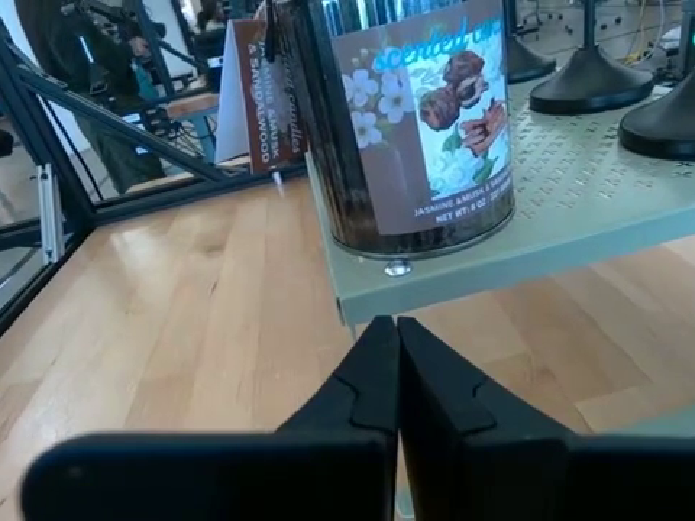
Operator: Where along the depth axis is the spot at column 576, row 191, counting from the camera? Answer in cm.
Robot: roughly 18.7 cm
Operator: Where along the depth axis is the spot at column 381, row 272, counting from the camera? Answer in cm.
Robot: roughly 16.4 cm
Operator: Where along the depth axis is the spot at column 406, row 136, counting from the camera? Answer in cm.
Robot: roughly 14.7 cm
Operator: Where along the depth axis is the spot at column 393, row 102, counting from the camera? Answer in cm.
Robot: roughly 14.2 cm
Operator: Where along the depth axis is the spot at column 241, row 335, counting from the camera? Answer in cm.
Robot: roughly 39.3 cm
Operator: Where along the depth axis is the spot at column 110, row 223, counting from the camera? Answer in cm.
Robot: roughly 73.2 cm
